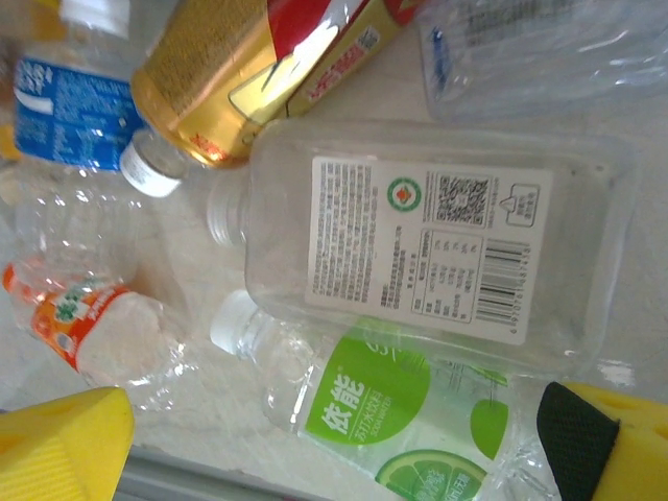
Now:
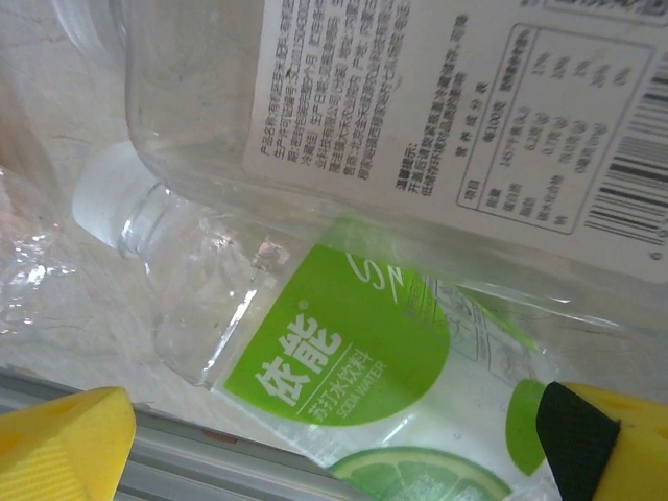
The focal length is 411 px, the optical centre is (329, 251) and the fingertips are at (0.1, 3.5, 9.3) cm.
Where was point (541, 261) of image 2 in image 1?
[461, 338]
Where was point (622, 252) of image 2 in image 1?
[497, 330]
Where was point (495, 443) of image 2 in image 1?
[466, 440]
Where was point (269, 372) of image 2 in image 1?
[328, 413]
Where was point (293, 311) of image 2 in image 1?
[335, 373]
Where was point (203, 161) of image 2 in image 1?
[283, 298]
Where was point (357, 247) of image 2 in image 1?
[369, 337]
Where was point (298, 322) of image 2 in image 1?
[339, 379]
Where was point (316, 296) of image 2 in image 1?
[347, 363]
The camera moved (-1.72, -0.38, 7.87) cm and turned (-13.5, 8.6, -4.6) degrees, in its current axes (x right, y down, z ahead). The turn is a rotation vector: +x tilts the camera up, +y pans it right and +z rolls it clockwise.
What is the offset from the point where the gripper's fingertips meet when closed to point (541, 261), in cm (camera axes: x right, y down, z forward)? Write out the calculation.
Match in image 1: (461, 338)
Lens distortion: small
Without the rotation = (461, 338) rotated by (13.5, -8.6, 4.6) degrees = (390, 246)
Disparity in x = 390 - 541 = -151 px
Pixels from centre = 390 - 329 = 61 px
Depth = (focal length * move right - pixels from centre * move ahead) / disparity = (411 * (-1.72) - 61 * 7.87) / (-151) = (-706.92 - 480.07) / (-151) = -1186.99 / (-151) = 7.9 cm
Right of the camera = (x - centre x) * depth / focal length = (541 - 329) * 7.9 / 411 = 4.1 cm
Down from the camera = (y - centre y) * depth / focal length = (261 - 251) * 7.9 / 411 = 0.2 cm
From the fingertips = (right, down, depth) - fingertips = (4.1, 0.2, 7.9) - (0.1, 3.5, 9.3) = (4.0, -3.3, -1.4) cm
Would the fingertips close on that exact spot? no
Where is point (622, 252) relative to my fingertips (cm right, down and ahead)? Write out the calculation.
Match in image 1: (497, 330)
Lens distortion: small
Without the rotation = (497, 330) rotated by (13.5, -8.6, 4.6) degrees = (423, 241)
Disparity in x = 423 - 622 = -199 px
Pixels from centre = 423 - 329 = 94 px
Depth = (focal length * move right - pixels from centre * move ahead) / disparity = (411 * (-1.72) - 94 * 7.87) / (-199) = (-706.92 - 739.78) / (-199) = -1446.7 / (-199) = 7.3 cm
Right of the camera = (x - centre x) * depth / focal length = (622 - 329) * 7.3 / 411 = 5.2 cm
Down from the camera = (y - centre y) * depth / focal length = (252 - 251) * 7.3 / 411 = 0.0 cm
From the fingertips = (right, down, depth) - fingertips = (5.2, 0.0, 7.3) - (0.1, 3.5, 9.3) = (5.1, -3.5, -2.0) cm
Would the fingertips close on that exact spot? no
